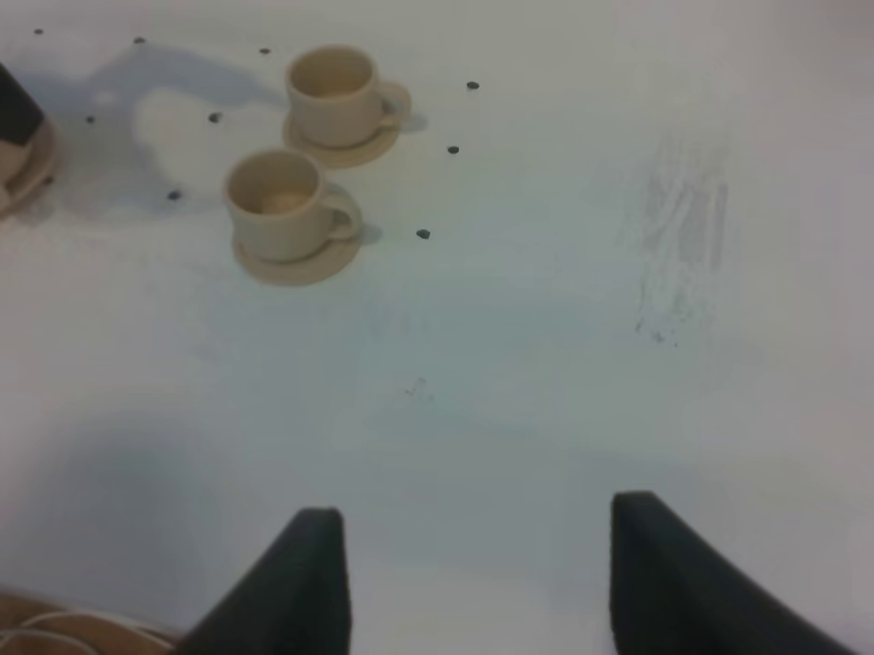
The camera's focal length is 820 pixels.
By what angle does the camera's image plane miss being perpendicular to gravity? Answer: 37°.
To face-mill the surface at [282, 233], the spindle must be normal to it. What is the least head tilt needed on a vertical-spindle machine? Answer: 90°.
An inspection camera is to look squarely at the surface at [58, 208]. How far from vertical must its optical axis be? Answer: 0°.
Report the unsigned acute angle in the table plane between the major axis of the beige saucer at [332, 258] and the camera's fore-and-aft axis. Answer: 90°.
